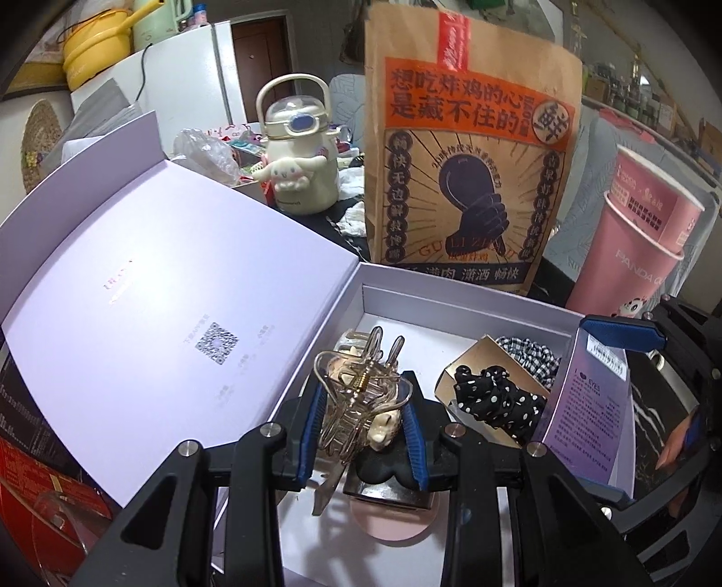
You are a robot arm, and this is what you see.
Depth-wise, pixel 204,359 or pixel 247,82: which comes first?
pixel 204,359
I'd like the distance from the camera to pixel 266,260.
17.4cm
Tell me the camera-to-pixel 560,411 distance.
9.5cm
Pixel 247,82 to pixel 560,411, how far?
383.3cm
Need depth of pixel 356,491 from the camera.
10.6cm
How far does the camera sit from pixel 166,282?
14.0cm
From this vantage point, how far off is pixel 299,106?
26.9cm
